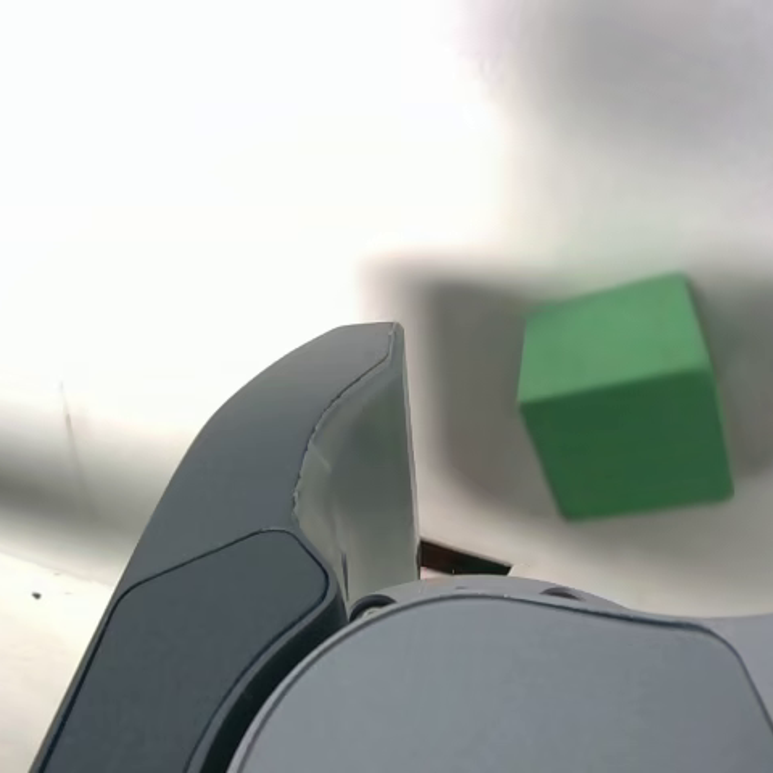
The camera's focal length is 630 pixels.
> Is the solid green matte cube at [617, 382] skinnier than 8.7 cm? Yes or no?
yes
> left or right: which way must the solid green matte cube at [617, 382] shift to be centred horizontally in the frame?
left
